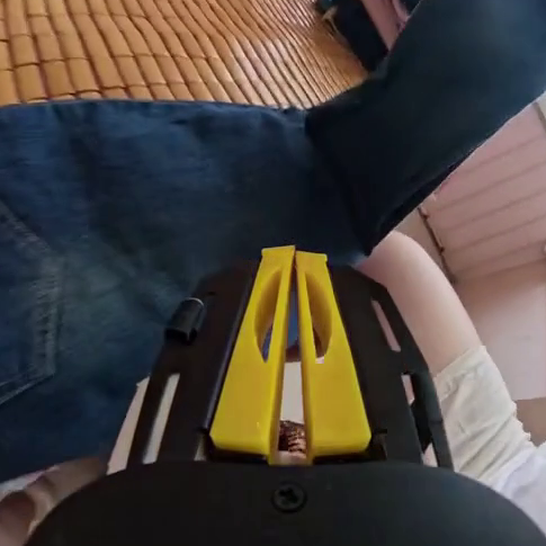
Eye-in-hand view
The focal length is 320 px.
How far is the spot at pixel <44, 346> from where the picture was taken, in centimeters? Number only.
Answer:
16.2
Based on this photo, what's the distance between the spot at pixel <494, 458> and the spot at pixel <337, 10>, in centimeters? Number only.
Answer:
84.3
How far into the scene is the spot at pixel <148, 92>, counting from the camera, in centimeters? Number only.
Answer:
27.0
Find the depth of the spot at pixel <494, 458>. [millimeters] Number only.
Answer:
226
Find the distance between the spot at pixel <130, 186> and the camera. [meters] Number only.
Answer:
0.218
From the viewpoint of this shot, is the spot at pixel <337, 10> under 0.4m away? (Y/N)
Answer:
N
